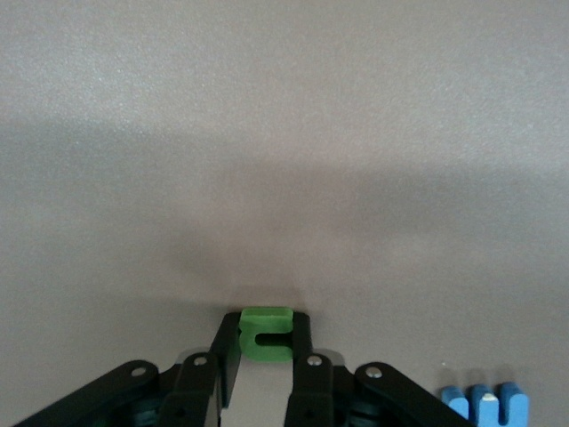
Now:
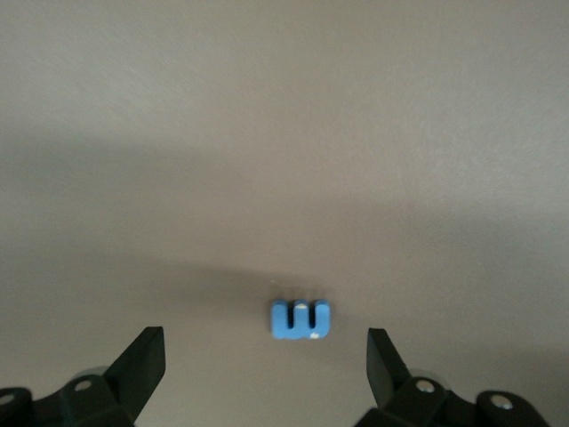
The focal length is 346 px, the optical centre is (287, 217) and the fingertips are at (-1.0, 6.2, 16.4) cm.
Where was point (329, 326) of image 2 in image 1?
[527, 418]
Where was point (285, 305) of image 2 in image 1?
[462, 394]
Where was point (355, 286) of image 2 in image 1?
[557, 363]
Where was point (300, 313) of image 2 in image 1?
[485, 407]
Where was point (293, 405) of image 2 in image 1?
out of view
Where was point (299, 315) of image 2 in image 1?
[484, 410]
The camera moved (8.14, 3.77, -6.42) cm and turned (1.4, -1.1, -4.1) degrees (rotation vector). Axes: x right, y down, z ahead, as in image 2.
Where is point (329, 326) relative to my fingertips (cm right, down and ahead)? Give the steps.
Same point in image 1: (527, 418)
Lens distortion: small
Corrected for the turn = (527, 418) rotated by (-1.4, 1.1, 4.1) degrees = (525, 450)
Parallax in x = 525 − 329 = 196 px
Pixels from centre = 525 − 287 = 238 px
Depth = (focal length × move right − pixels from centre × move ahead) ÷ parallax = (346 × 8.14 − 238 × (-6.42)) ÷ 196 = (2816.44 − (-1527.96)) ÷ 196 = 4344.4 ÷ 196 = 22.2 cm
Right of the camera = (x − centre x) × depth ÷ focal length = (329 − 287) × 22.2 ÷ 346 = 2.7 cm
Down from the camera = (y − centre y) × depth ÷ focal length = (326 − 217) × 22.2 ÷ 346 = 7.0 cm
Offset = (right, down, depth) − fingertips = (2.7, 7.0, 22.2) − (-1.0, 6.2, 16.4) = (3.7, 0.8, 5.8) cm
Would closing now pinch that exact spot? no
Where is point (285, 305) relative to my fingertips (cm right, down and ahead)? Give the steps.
Same point in image 1: (462, 394)
Lens distortion: small
Corrected for the turn = (462, 394) rotated by (-1.4, 1.1, 4.1) degrees = (459, 419)
Parallax in x = 459 − 285 = 174 px
Pixels from centre = 459 − 287 = 172 px
Depth = (focal length × move right − pixels from centre × move ahead) ÷ parallax = (346 × 8.14 − 172 × (-6.42)) ÷ 174 = (2816.44 − (-1104.24)) ÷ 174 = 3920.68 ÷ 174 = 22.5 cm
Right of the camera = (x − centre x) × depth ÷ focal length = (285 − 287) × 22.5 ÷ 346 = -0.1 cm
Down from the camera = (y − centre y) × depth ÷ focal length = (305 − 217) × 22.5 ÷ 346 = 5.7 cm
Offset = (right, down, depth) − fingertips = (-0.1, 5.7, 22.5) − (-1.0, 6.2, 16.4) = (0.9, -0.5, 6.1) cm
Would closing now pinch that exact spot? no
